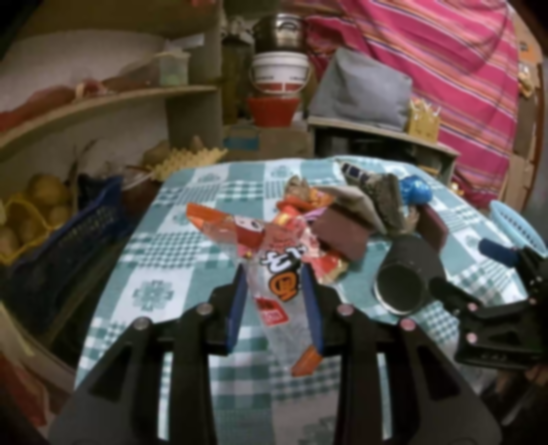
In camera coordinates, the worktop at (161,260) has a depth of 0.232 m.
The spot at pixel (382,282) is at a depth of 0.180 m.
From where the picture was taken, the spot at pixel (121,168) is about 0.436 m away.
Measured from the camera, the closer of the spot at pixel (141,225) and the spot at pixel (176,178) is the spot at pixel (141,225).
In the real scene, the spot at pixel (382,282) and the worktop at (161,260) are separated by 0.249 m, point to point.
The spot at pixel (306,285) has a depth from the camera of 0.099 m.
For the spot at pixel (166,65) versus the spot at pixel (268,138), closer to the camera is the spot at pixel (166,65).
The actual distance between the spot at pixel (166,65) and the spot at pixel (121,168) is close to 0.330 m.
